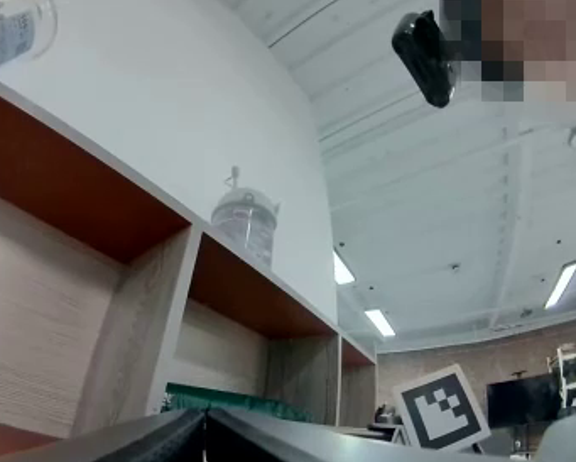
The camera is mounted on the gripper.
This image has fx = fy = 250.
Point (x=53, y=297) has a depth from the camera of 6.8 in.
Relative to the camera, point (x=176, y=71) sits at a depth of 20.5 in.
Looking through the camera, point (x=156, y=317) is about 6.2 in away.
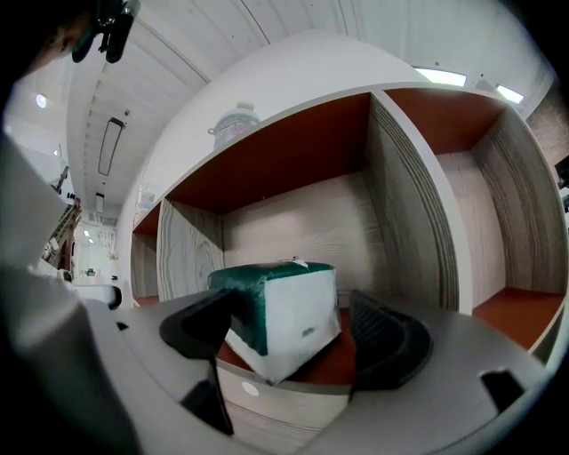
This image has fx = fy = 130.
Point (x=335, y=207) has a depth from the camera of 7.9 in.
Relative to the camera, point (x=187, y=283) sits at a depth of 7.3 in.
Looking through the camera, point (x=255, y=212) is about 10.2 in away.
